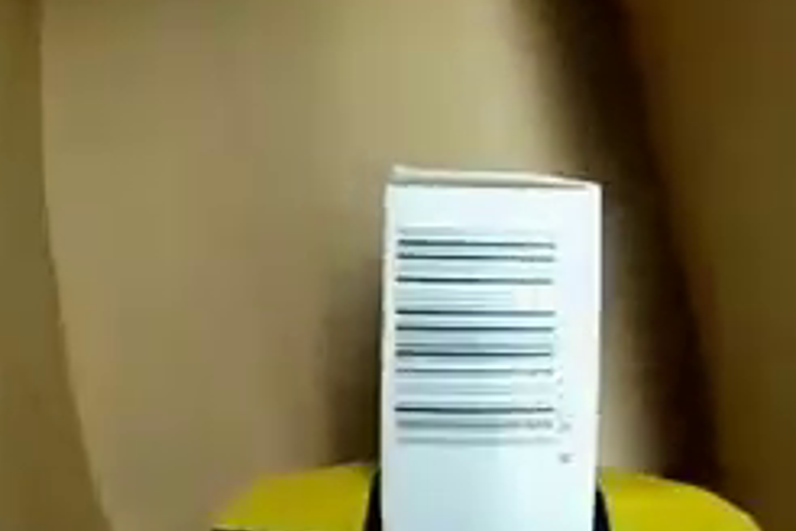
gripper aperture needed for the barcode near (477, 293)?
roughly 2.1 centimeters

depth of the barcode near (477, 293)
That's 8.5 centimeters.

